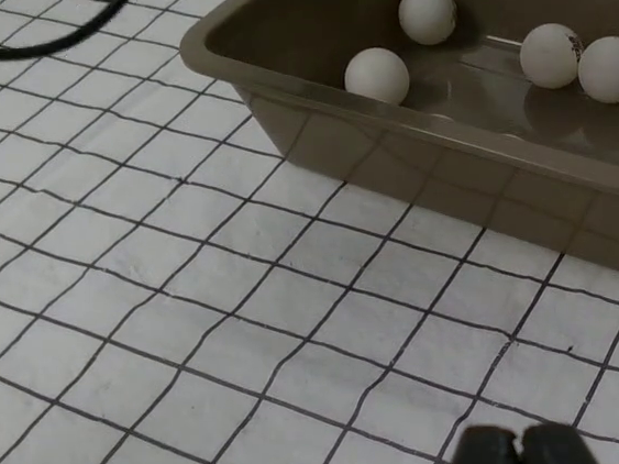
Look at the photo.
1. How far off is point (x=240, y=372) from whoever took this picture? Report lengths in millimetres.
Around 515 millimetres
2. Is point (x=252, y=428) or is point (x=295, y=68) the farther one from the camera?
Point (x=295, y=68)
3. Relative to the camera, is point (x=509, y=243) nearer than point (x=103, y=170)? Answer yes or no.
Yes
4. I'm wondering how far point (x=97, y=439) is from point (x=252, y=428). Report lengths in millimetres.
Around 76 millimetres
